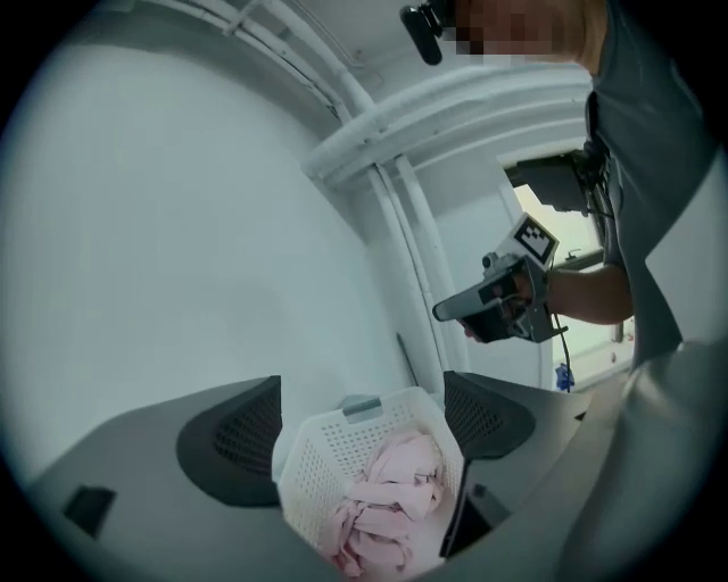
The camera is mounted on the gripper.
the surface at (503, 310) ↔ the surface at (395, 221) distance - 101.8 centimetres.
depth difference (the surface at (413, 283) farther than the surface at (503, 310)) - 90.7 centimetres.
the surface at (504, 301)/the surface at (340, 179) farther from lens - The surface at (340, 179).
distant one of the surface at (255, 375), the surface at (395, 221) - The surface at (395, 221).
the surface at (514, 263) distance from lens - 18.0 centimetres.
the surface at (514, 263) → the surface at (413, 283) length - 95.0 centimetres.
